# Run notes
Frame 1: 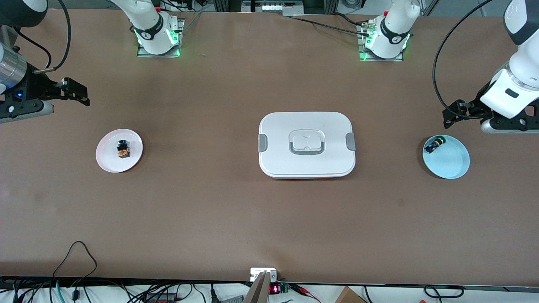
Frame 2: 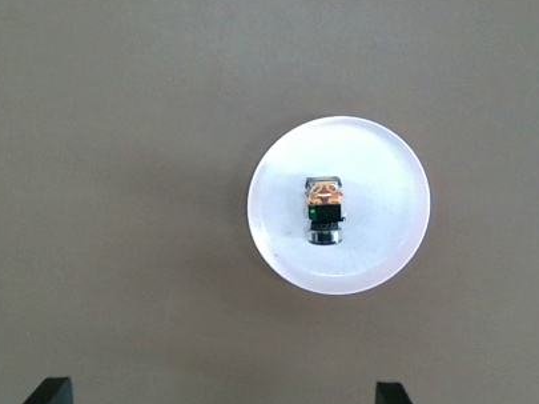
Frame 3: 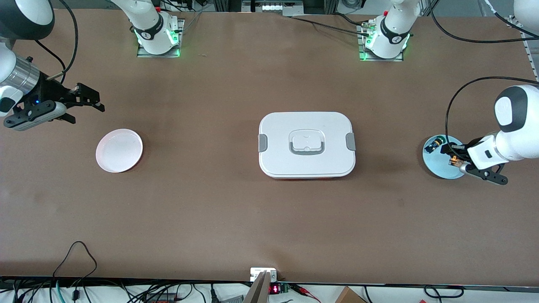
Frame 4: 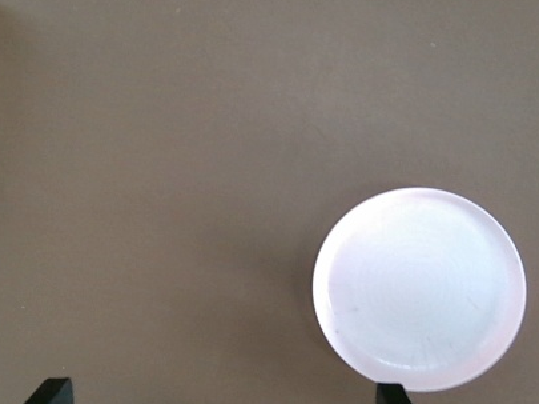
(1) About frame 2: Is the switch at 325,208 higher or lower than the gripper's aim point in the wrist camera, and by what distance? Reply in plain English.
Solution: 17 mm up relative to the gripper axis.
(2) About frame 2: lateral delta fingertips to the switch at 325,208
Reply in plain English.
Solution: Roughly 76 mm right for the switch at 325,208.
